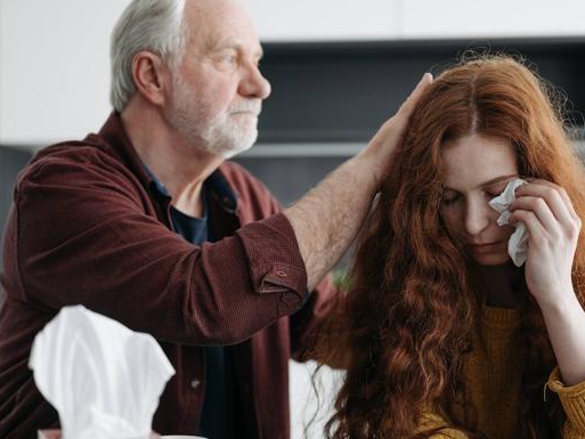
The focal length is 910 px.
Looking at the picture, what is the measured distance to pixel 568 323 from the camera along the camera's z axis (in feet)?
4.08

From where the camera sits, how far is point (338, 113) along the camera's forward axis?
3.55m

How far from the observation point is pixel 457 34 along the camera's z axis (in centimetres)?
313

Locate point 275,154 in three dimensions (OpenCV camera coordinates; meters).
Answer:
(-0.07, -0.25, 3.51)

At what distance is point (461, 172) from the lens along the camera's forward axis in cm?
139

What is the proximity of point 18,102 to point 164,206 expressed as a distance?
1721mm

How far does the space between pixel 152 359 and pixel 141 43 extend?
1.06 metres

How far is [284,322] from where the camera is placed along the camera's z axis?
74.2 inches

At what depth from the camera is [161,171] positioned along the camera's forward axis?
182 cm

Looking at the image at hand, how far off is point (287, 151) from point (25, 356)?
6.29ft

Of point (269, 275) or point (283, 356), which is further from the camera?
point (283, 356)

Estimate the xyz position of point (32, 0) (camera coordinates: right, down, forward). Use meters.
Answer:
(-0.92, -0.78, 3.25)

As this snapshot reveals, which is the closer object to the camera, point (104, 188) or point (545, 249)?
point (545, 249)

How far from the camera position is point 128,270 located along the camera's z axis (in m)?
1.42

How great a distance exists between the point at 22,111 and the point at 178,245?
2014 mm

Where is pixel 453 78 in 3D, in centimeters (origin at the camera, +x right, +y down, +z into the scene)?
(26, -23, 148)

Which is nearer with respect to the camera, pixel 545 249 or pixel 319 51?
pixel 545 249

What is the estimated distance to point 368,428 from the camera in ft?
4.71

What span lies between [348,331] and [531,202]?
45 centimetres

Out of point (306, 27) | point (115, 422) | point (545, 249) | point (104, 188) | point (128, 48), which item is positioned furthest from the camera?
point (306, 27)

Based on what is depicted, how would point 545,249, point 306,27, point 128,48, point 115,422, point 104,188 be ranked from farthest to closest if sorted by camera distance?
1. point 306,27
2. point 128,48
3. point 104,188
4. point 545,249
5. point 115,422

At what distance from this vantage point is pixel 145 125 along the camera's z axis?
72.2 inches

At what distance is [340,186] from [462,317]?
0.96 feet
